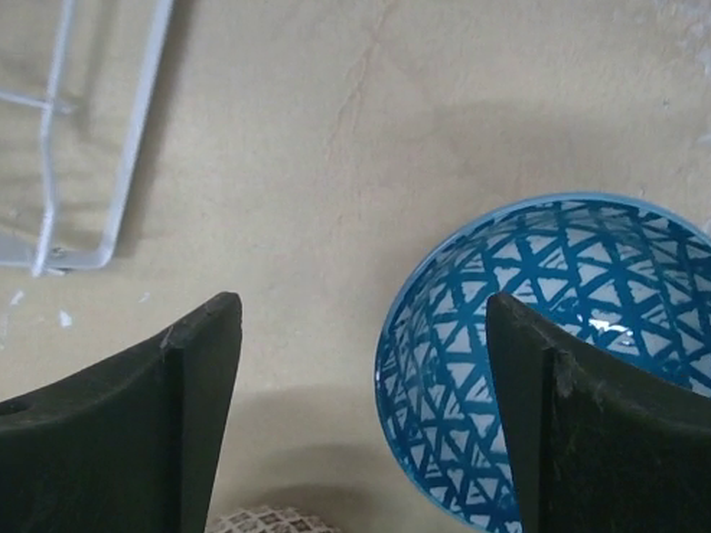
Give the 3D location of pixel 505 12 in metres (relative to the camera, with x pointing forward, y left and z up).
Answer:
(0.195, -0.053, 0.090)

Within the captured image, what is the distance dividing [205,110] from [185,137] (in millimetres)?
13

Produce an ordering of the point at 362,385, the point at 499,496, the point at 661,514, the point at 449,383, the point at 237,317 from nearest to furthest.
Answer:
the point at 661,514 → the point at 237,317 → the point at 499,496 → the point at 449,383 → the point at 362,385

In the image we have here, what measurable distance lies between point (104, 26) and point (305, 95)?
79 millimetres

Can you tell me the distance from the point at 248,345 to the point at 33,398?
0.501 feet

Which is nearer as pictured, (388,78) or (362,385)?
(388,78)

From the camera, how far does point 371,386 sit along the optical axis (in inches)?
9.35

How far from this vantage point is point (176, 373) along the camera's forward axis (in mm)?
100

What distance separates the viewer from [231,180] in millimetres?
219

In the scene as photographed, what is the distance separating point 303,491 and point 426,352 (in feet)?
0.319

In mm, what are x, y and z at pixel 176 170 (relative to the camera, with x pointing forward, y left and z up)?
(220, 69, 37)

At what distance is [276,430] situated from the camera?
247 mm

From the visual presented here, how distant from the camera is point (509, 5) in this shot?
194 mm

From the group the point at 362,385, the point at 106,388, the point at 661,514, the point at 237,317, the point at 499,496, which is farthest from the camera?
the point at 362,385

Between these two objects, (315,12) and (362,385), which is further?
(362,385)

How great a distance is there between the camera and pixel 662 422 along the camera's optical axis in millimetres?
65

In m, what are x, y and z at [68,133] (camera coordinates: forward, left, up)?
(0.219, 0.112, 0.052)

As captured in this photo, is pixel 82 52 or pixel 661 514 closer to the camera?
pixel 661 514

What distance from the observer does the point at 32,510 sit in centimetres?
6.1

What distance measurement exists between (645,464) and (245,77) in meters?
0.186

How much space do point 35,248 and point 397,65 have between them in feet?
0.537

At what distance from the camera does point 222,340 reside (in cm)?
13.1

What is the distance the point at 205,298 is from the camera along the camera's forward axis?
9.18 inches
